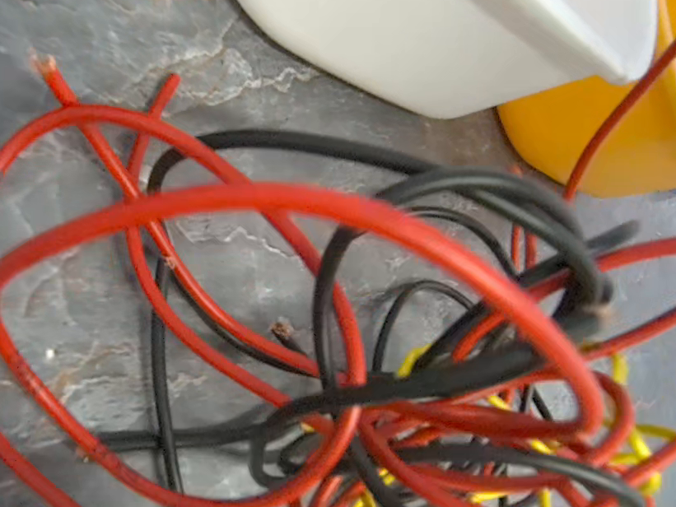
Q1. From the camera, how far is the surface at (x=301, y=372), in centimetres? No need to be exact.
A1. 15 cm

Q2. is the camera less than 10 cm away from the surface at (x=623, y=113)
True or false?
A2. false

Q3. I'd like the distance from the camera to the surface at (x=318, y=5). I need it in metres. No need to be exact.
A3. 0.15 m

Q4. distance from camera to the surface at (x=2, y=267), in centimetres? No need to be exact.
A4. 10 cm

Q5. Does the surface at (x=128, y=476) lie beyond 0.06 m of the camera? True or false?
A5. true

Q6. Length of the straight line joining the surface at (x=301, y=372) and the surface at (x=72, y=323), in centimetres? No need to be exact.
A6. 6 cm

